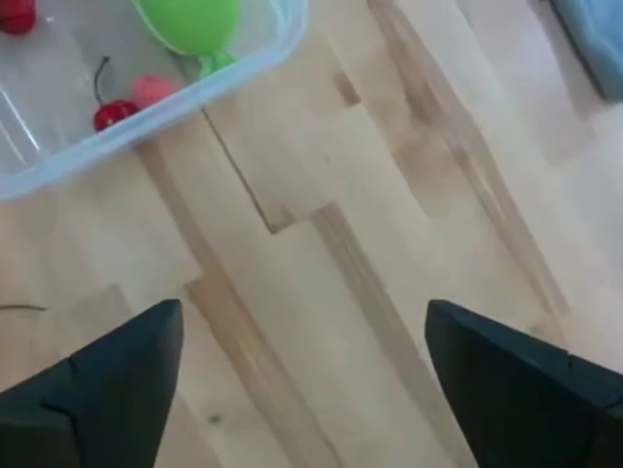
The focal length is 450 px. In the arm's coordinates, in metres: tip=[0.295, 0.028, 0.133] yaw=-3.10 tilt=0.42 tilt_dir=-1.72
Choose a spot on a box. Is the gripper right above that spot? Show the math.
Box: at (89, 82)
Going straight down, the gripper lands at: (272, 289)
Offset right in the picture ≈ -0.104 m
Offset up in the picture ≈ 0.114 m
Picture right, in the arm's axes = (cos(yaw), sin(yaw)) = (cos(-3.10), sin(-3.10)) = (-0.999, -0.042)
Picture up, in the arm's axes = (-sin(yaw), cos(yaw)) = (0.042, -0.999)
Move = offset right * picture right + offset up * picture up = -0.104 * (-0.999, -0.042) + 0.114 * (0.042, -0.999) = (0.109, -0.110) m
Target = tip + move = (0.295, 0.028) + (0.109, -0.110) = (0.404, -0.082) m
Distance to move = sqrt(0.109^2 + (-0.110)^2) = 0.155 m
Lined up (within 0.02 m)? 0.155 >= 0.02, so no
